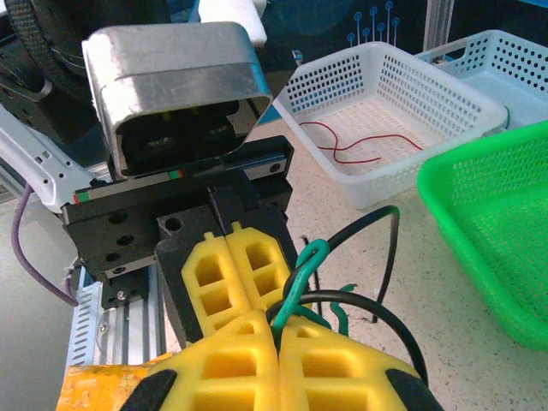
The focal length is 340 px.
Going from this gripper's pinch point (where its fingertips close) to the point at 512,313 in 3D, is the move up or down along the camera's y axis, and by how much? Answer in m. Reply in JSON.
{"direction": "down", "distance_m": 0.056}

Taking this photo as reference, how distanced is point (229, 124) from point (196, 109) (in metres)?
0.02

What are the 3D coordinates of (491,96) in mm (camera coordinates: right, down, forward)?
(417, -217, 638)

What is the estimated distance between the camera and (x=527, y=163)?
44.6cm

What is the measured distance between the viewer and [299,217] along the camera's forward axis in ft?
1.77

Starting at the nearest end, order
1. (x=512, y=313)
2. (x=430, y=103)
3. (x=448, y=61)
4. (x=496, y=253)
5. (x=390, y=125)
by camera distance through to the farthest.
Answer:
1. (x=512, y=313)
2. (x=496, y=253)
3. (x=430, y=103)
4. (x=390, y=125)
5. (x=448, y=61)

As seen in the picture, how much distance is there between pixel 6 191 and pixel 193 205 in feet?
2.78

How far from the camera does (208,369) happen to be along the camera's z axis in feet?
0.22

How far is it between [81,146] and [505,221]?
811 millimetres

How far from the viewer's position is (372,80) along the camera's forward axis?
2.293ft

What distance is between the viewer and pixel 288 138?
2.266 ft

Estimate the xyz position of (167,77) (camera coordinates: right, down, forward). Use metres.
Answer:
(-0.025, -0.031, 0.078)

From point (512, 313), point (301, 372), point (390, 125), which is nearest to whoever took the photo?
point (301, 372)

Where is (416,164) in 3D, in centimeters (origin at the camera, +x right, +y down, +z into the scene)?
(18.3, -5.7, 43.3)

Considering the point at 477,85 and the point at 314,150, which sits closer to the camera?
the point at 314,150

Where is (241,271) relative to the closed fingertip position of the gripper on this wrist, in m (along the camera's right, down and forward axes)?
(-0.014, -0.012, 0.032)

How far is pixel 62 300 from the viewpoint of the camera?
51.4 cm

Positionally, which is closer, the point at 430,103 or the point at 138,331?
the point at 138,331

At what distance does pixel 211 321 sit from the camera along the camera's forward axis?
0.11 m

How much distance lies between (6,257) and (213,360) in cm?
74.2

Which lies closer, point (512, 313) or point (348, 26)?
point (512, 313)

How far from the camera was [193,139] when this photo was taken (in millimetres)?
109

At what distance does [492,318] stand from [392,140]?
0.34m

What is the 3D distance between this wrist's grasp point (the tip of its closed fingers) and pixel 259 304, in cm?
3.0

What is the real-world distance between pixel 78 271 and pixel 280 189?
1.727 feet

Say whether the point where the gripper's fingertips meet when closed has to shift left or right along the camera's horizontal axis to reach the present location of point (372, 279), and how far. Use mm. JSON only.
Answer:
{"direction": "right", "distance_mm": 126}

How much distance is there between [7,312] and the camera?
0.53 m
